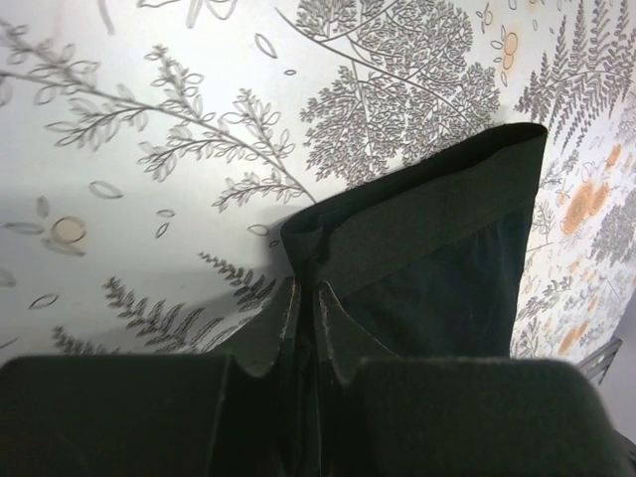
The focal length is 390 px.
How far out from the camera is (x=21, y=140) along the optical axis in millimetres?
90

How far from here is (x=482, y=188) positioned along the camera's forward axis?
0.706ft

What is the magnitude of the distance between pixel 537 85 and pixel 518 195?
63mm

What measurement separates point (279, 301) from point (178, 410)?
8.5 centimetres

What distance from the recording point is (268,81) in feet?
0.397

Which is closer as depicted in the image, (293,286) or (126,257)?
(126,257)

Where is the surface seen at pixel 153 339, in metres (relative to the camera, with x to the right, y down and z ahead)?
(-0.053, 0.033, 0.131)

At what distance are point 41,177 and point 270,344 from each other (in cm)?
7.0

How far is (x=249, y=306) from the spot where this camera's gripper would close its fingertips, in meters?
0.023

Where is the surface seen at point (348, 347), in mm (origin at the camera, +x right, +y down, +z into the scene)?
(8, 22, 83)

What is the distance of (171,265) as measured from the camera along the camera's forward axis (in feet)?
0.409

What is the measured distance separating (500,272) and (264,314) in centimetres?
20.7

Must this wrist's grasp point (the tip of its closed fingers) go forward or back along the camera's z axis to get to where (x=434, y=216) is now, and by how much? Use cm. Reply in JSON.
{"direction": "forward", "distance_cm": 5.0}

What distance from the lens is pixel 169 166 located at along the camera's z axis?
11.3 cm

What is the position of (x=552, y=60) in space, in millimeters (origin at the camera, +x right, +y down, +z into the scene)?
(133, -100, 212)

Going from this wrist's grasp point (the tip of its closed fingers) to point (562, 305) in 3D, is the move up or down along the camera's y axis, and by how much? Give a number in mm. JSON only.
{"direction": "down", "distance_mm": 47}

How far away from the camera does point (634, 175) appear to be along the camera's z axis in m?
0.375

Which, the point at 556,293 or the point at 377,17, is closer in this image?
the point at 377,17

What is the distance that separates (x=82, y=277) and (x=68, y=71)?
0.054 metres

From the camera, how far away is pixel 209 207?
12.5cm

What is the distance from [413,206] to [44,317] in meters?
0.152

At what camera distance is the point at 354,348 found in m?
0.083

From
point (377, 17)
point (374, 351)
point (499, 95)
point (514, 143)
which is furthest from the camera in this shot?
point (514, 143)

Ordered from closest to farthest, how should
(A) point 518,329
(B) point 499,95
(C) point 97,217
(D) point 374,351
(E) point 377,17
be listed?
(D) point 374,351, (C) point 97,217, (E) point 377,17, (B) point 499,95, (A) point 518,329

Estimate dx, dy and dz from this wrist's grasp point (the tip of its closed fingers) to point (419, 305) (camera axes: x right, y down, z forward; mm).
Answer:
(64, 18, 73)

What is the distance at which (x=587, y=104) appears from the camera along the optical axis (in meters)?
0.258

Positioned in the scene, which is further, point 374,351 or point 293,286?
point 293,286
